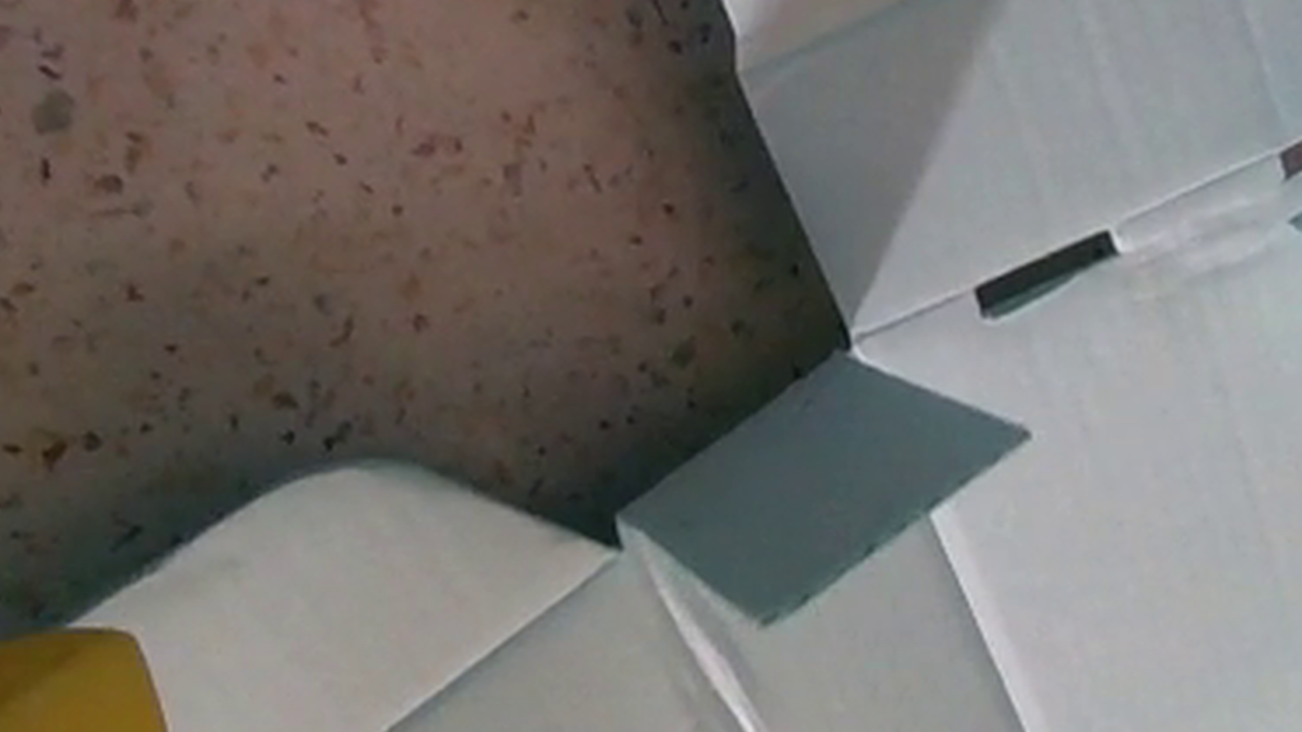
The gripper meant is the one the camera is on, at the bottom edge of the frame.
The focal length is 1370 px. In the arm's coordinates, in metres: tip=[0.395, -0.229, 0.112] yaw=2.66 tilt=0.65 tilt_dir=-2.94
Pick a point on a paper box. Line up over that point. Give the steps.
Paper box: pixel (1037, 695)
Going straight down, the gripper lands at: (443, 425)
Gap right in the picture ≈ 0.088 m
Gap up in the picture ≈ -0.050 m
Picture right, in the arm's axes = (cos(yaw), sin(yaw)) = (cos(2.66), sin(2.66)) = (-0.886, 0.463)
Picture up, in the arm's axes = (-sin(yaw), cos(yaw)) = (-0.463, -0.886)
Move = gap right × picture right + gap up × picture up = 0.088 × (-0.886, 0.463) + (-0.050) × (-0.463, -0.886) = (-0.055, 0.085) m
Goal = tip + move = (0.395, -0.229) + (-0.055, 0.085) = (0.340, -0.144) m
Length of the move = √((-0.055)² + 0.085²) = 0.101 m
Lined up before moving (within 0.02 m)? 0.101 ≥ 0.02, so no
